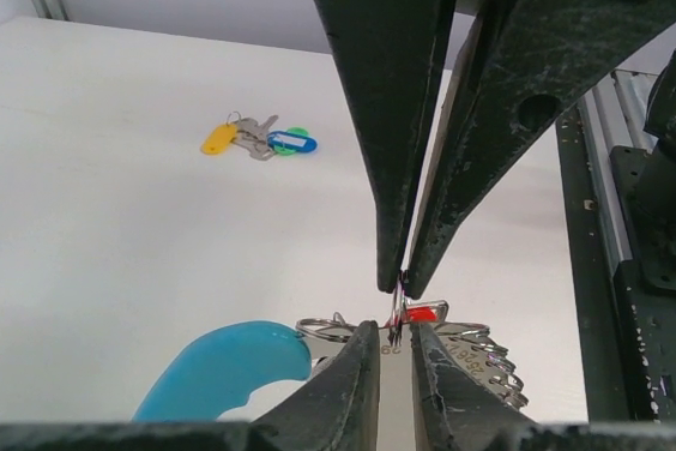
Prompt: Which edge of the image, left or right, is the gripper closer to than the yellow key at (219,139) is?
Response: right

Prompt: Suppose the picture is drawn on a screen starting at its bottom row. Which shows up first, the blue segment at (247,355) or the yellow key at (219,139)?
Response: the blue segment

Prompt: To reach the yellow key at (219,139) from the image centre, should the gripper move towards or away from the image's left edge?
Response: towards

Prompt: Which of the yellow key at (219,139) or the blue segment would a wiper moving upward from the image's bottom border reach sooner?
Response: the blue segment

